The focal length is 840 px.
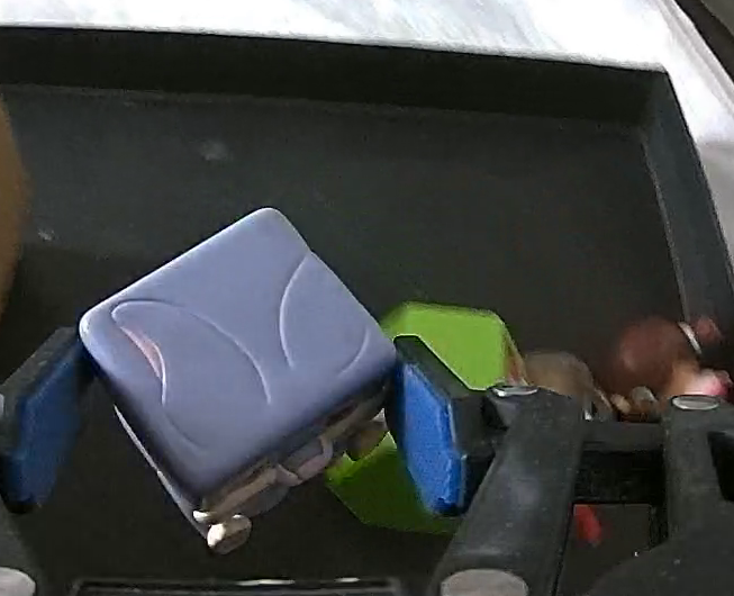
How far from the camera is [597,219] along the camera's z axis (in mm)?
291

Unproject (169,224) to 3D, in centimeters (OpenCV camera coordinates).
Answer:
(-6.6, -2.4, 27.5)

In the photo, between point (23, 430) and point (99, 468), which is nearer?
point (23, 430)

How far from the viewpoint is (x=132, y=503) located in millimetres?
214

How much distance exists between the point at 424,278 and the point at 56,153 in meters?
0.14

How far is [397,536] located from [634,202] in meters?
0.15

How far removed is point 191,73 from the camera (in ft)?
1.01

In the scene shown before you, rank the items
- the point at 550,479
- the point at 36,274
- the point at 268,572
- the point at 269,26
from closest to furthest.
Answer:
1. the point at 550,479
2. the point at 268,572
3. the point at 36,274
4. the point at 269,26

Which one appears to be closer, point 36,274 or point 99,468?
point 99,468

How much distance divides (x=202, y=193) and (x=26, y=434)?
0.642ft

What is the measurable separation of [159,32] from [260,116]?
50 mm

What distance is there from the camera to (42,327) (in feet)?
0.81

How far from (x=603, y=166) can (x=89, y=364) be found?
235 mm

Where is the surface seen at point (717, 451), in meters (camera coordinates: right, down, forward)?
(0.040, 0.018, 0.088)

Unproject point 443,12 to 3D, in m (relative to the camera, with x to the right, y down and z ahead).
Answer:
(0.038, -0.132, 0.378)

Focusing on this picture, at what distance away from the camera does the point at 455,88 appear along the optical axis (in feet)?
1.01

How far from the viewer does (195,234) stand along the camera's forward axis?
0.27 metres

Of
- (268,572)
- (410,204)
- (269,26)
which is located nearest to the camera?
(268,572)

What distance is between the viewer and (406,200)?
289mm

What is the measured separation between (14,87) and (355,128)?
0.457 feet

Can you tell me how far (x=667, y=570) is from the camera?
6.4 cm

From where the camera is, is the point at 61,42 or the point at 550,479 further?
the point at 61,42

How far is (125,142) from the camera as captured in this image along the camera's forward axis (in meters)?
0.30
